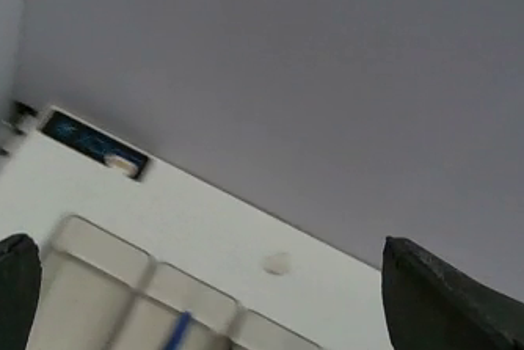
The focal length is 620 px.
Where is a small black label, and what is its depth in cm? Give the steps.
Pixel: (90, 142)
Edge pixels: (47, 120), (145, 170)
Size in pixels = √((145 − 47)² + (170 − 120)²) = 110 px
True size ≈ 10.5 cm
Depth = focal length × true size ÷ size in pixels = 620 × 10.5 ÷ 110 = 59.2 cm
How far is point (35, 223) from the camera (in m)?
0.531
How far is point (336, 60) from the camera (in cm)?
47.4
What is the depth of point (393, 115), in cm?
49.6
